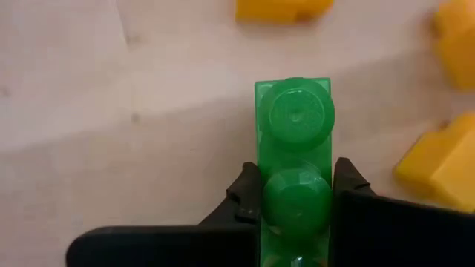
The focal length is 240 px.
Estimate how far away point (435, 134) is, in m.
0.15
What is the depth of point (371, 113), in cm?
16.1
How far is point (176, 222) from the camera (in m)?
0.16
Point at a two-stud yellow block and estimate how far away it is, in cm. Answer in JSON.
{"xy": [277, 11], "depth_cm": 14.4}
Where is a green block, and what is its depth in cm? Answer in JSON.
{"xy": [294, 103], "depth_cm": 8.5}
